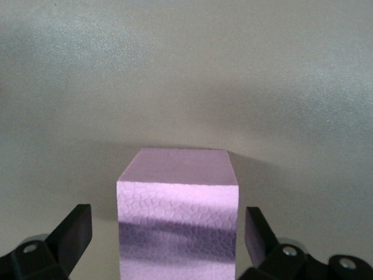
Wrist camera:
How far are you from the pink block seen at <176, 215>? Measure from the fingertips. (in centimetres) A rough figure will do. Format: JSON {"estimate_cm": 4}
